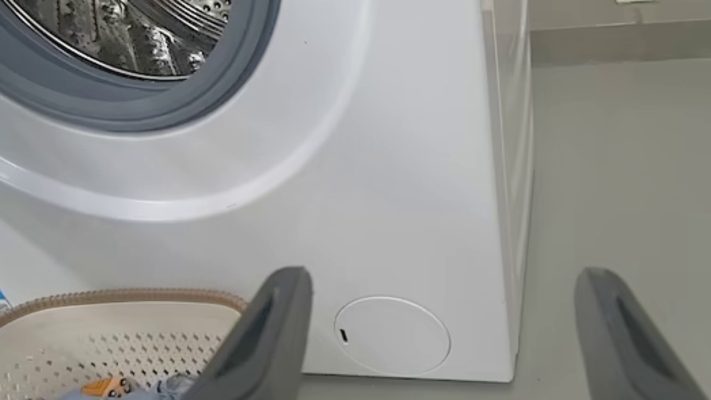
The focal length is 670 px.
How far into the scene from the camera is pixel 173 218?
1.876 feet

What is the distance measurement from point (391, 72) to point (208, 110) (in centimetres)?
16.3

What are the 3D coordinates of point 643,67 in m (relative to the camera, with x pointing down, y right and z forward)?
(-0.229, 0.495, 1.106)

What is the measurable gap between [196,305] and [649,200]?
1.792ft

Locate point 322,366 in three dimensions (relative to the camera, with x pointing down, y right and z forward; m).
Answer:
(0.156, -0.030, 0.642)

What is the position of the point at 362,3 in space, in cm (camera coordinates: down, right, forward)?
(-12.6, 0.5, 42.8)

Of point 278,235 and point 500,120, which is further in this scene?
point 278,235

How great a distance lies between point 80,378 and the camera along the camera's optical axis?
670 mm

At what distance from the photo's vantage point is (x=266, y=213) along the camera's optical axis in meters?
0.54

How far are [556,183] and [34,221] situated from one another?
1.983ft

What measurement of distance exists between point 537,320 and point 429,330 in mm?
157

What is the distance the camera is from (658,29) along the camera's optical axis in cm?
107.7

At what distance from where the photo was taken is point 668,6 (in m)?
1.10

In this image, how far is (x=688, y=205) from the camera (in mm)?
779

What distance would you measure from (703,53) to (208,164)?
3.018ft

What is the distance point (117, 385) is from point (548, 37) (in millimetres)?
845

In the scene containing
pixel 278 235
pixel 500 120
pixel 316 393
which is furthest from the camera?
pixel 316 393

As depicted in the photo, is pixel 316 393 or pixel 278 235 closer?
pixel 278 235

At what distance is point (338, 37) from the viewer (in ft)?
1.47

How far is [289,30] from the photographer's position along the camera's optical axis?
0.46 metres

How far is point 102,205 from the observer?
59.0 centimetres

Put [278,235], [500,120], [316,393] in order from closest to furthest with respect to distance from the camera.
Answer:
1. [500,120]
2. [278,235]
3. [316,393]
